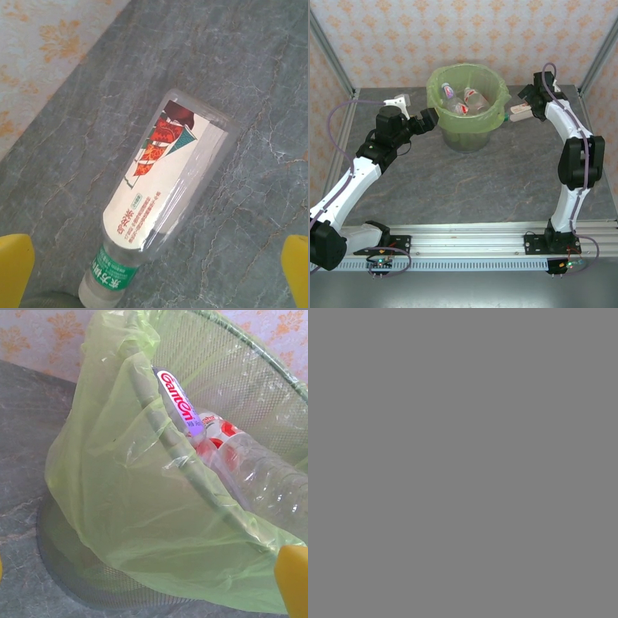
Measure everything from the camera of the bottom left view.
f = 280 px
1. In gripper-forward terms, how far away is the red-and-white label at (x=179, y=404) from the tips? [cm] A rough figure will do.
14
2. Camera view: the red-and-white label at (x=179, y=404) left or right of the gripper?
right
